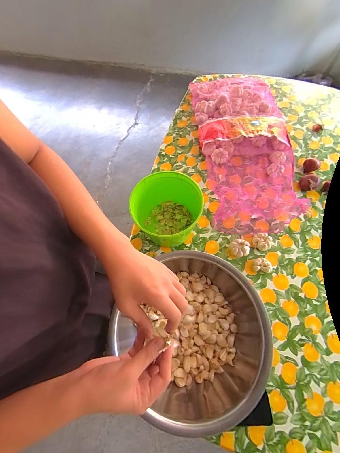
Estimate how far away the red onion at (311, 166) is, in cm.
75.5
